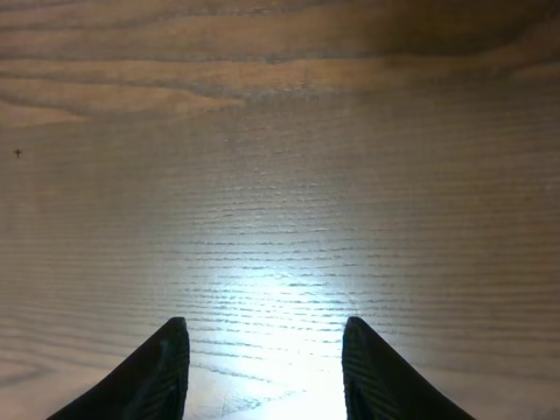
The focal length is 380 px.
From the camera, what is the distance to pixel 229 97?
21.5 centimetres

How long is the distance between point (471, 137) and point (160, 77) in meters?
0.18

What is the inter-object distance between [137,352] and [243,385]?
0.20m

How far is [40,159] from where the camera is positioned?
0.24 m

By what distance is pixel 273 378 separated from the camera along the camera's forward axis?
24.4 centimetres

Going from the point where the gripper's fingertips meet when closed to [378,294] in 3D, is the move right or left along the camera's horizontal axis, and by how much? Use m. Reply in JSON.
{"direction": "right", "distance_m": 0.061}

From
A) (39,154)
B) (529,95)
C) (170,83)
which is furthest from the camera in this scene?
(39,154)

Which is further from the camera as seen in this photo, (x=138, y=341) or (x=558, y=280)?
(x=138, y=341)

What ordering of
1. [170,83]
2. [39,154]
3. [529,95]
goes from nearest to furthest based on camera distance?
1. [529,95]
2. [170,83]
3. [39,154]

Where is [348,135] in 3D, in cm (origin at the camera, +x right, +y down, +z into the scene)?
(3.7, -4.0, 20.8)

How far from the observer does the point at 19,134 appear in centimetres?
24.4

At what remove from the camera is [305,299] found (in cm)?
23.0

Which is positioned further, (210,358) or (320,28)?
(210,358)

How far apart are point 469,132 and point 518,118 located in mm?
23

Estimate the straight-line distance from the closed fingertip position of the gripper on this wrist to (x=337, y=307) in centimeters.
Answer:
14.0

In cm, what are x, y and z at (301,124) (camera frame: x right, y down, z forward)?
(1.2, -4.8, 21.1)

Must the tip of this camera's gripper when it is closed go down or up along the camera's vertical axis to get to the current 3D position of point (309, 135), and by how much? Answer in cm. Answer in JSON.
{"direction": "up", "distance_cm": 7.6}

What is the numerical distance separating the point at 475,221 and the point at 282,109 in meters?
0.12

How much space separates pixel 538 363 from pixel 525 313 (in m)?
0.03

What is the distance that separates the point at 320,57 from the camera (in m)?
0.20

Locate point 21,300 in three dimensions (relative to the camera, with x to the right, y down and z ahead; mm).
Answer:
(-191, 67, 270)

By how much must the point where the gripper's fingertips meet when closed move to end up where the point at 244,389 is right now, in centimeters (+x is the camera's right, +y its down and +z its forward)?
(-2.0, 8.4, 15.5)

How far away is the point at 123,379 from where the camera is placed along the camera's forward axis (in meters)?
0.06

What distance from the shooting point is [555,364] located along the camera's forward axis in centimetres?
21.1

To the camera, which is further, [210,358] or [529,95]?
[210,358]

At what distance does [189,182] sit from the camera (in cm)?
22.9

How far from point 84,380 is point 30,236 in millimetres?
113
